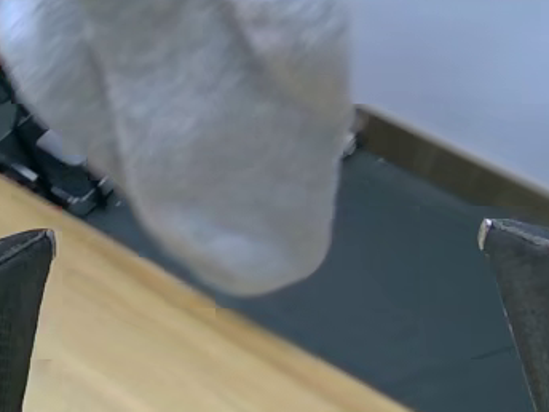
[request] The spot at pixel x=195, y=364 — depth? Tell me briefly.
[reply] Depth: 315 millimetres.
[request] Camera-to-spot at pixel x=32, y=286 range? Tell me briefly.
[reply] About 94 millimetres from the camera.
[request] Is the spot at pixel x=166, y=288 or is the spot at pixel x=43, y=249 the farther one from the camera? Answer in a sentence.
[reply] I think the spot at pixel x=166, y=288.
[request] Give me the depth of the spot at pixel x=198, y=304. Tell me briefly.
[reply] Approximately 331 millimetres.
